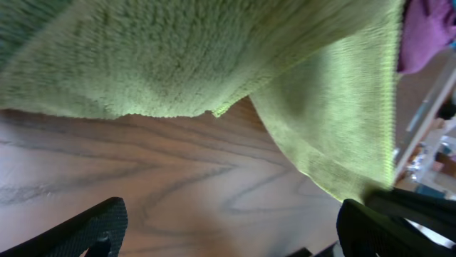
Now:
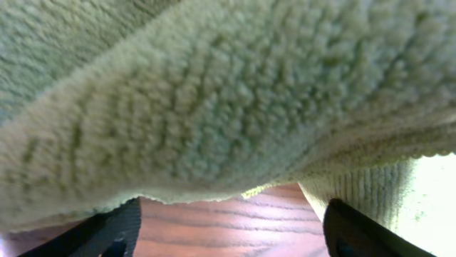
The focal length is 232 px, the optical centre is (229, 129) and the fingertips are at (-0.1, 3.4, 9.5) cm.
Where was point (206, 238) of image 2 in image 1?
[182, 150]
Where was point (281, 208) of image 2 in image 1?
[241, 135]
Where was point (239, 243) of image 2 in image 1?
[208, 160]
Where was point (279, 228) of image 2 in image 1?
[240, 152]
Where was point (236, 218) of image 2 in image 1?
[206, 138]
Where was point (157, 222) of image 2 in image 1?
[145, 132]
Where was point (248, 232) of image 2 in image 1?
[215, 151]
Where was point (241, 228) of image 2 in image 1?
[209, 147]
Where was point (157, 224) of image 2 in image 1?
[145, 133]
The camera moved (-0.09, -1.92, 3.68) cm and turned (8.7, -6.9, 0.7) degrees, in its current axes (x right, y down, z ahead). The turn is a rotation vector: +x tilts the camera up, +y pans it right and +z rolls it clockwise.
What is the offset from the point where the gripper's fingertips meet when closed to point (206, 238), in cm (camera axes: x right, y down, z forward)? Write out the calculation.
In image 1: (182, 150)
Lens distortion: small
With the camera's turn undone = (182, 150) rotated by (-8.7, 6.9, -0.7) degrees = (210, 186)
Disparity in y = 186 - 238 = -52 px
Pixels from centre = 186 - 129 = 57 px
Depth = (focal length * move down - pixels from centre * move ahead) / disparity = (232 * (-1.92) - 57 * 3.68) / (-52) = (-445.44 - 209.76) / (-52) = -655.2 / (-52) = 12.6 cm
Right of the camera = (x - centre x) * depth / focal length = (206 - 229) * 12.6 / 232 = -1.2 cm
Down from the camera = (y - centre y) * depth / focal length = (238 - 129) * 12.6 / 232 = 5.9 cm
From the fingertips = (right, down, depth) - fingertips = (-1.2, 5.9, 12.6) - (-0.1, 3.4, 9.5) = (-1.1, 2.5, 3.1) cm
Between the fingers? no
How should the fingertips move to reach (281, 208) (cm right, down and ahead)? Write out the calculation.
In image 1: (241, 135)
Lens distortion: small
With the camera's turn undone = (241, 135) rotated by (-8.7, 6.9, -0.7) degrees = (270, 171)
Disparity in y = 171 - 208 = -37 px
Pixels from centre = 171 - 129 = 42 px
Depth = (focal length * move down - pixels from centre * move ahead) / disparity = (232 * (-1.92) - 42 * 3.68) / (-37) = (-445.44 - 154.56) / (-37) = -600 / (-37) = 16.2 cm
Right of the camera = (x - centre x) * depth / focal length = (281 - 229) * 16.2 / 232 = 3.6 cm
Down from the camera = (y - centre y) * depth / focal length = (208 - 129) * 16.2 / 232 = 5.5 cm
From the fingertips = (right, down, depth) - fingertips = (3.6, 5.5, 16.2) - (-0.1, 3.4, 9.5) = (3.7, 2.1, 6.7) cm
Between the fingers? no
